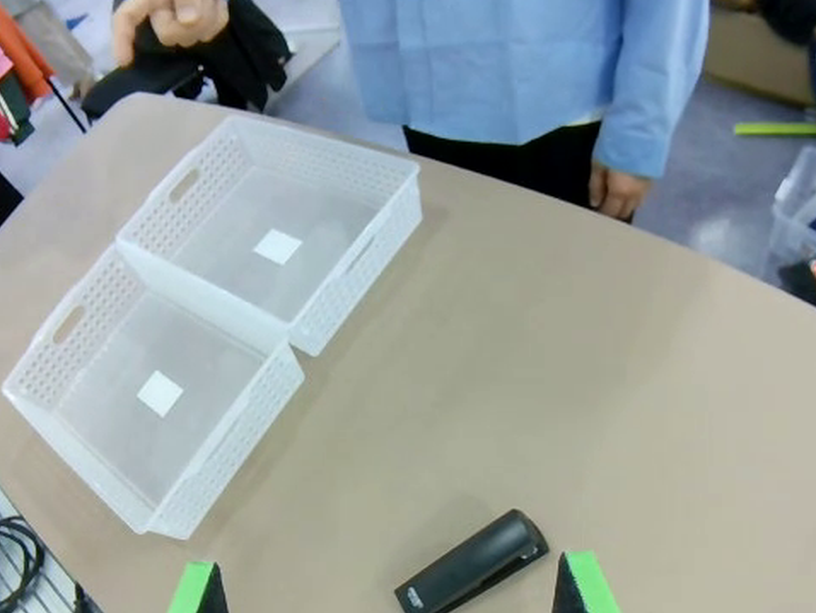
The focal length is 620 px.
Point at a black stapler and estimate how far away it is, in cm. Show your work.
Pixel: (470, 569)
Edges: (404, 611), (537, 526)
Apparent span = √((537 - 404)² + (611 - 526)²) = 158 px
True span ≈ 11.4 cm
Distance from the camera = focal length × true span / apparent span = 620 × 11.4 / 158 = 44.7 cm
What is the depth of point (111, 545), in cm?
56.7
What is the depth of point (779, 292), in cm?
49.9
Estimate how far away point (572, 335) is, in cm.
53.9
